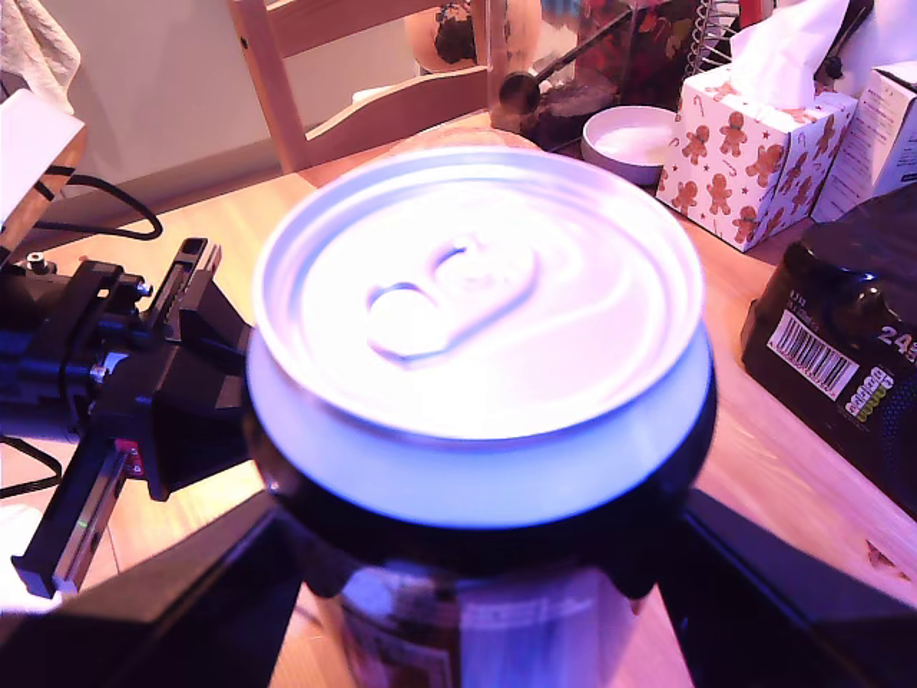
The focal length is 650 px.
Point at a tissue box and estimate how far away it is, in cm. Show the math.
Position in the image: (747, 161)
Edge pixels: (671, 142), (823, 180)
Size in the image = sqrt((823 - 671)^2 + (180 - 142)^2) = 157 px
Real size ≈ 13.9 cm
Depth = focal length * real size / size in the image = 650 * 13.9 / 157 = 57.5 cm
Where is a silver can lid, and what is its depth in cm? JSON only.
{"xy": [453, 293], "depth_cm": 8.7}
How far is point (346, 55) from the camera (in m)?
1.851
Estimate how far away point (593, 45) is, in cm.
71.9
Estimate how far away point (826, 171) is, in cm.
58.9
